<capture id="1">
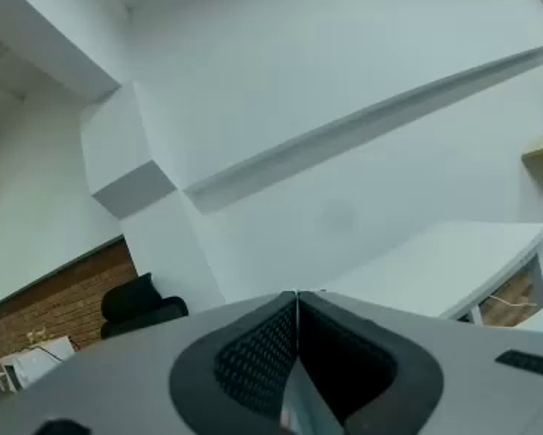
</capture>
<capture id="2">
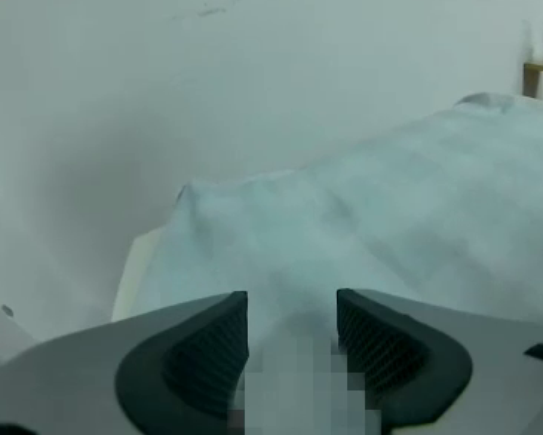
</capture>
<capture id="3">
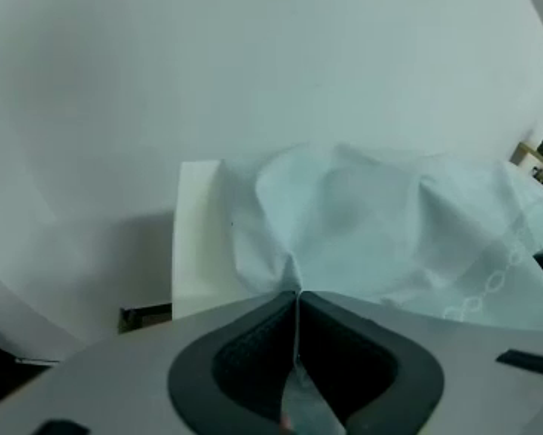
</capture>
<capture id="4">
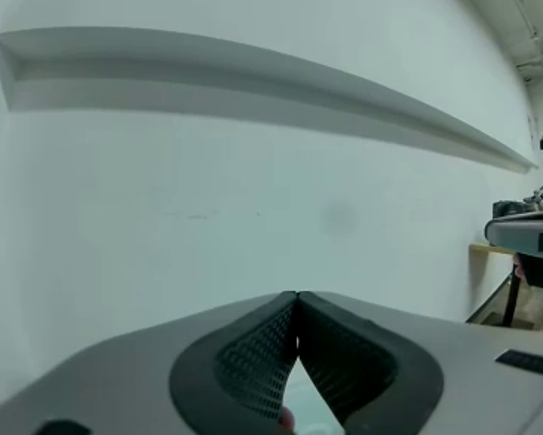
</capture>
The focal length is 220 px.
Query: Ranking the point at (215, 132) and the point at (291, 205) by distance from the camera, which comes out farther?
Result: the point at (291, 205)
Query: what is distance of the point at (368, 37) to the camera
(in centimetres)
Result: 57.7 cm
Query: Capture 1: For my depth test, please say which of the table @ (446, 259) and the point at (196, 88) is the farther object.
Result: the point at (196, 88)
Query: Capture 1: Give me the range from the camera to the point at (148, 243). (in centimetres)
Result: 110.5 cm
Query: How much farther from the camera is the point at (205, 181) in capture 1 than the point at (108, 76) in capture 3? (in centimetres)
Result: 88.8 cm
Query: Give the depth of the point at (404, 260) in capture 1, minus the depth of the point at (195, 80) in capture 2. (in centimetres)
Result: 47.8 cm
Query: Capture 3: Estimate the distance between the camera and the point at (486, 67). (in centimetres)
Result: 43.0 cm
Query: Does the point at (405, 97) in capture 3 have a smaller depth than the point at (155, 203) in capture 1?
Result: yes
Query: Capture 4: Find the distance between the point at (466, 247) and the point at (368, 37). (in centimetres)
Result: 147.2 cm
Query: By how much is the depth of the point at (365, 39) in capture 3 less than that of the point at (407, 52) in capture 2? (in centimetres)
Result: 12.4 cm
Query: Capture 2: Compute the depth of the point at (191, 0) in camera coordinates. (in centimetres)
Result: 27.9 cm
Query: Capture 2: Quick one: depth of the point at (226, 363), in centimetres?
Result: 8.3 cm
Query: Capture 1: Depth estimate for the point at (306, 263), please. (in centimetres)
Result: 121.6 cm
